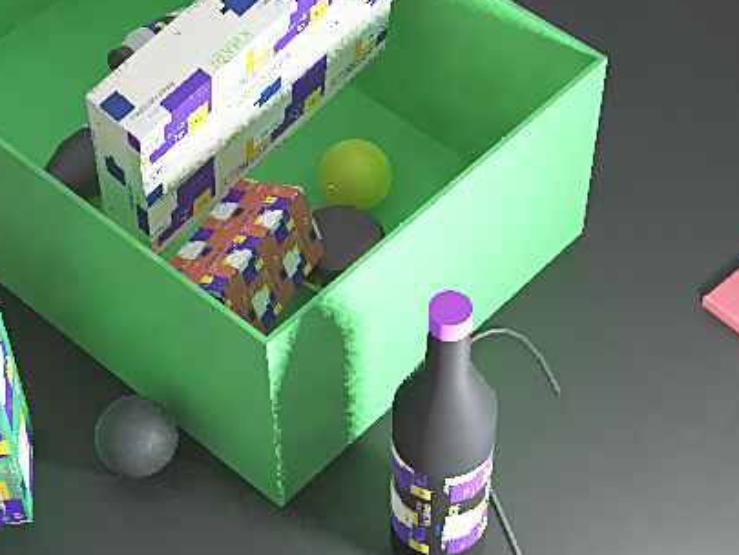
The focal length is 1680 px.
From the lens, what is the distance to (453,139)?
5.266 ft

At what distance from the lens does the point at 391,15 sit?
5.104 feet

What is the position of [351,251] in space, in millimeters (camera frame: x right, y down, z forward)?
(-16, -23, 1493)

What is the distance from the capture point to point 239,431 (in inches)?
52.51

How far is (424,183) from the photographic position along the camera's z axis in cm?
159.1

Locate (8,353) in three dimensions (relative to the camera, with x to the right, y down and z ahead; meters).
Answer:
(-0.282, 0.059, 1.321)

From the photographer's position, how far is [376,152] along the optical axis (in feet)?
5.035

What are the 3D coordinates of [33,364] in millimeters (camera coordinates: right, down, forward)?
(-291, 75, 1463)

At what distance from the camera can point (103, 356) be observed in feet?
4.757

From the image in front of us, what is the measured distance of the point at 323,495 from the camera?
1.377 m

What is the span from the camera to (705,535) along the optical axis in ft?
4.433

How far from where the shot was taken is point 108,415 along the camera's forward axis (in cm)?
135.6
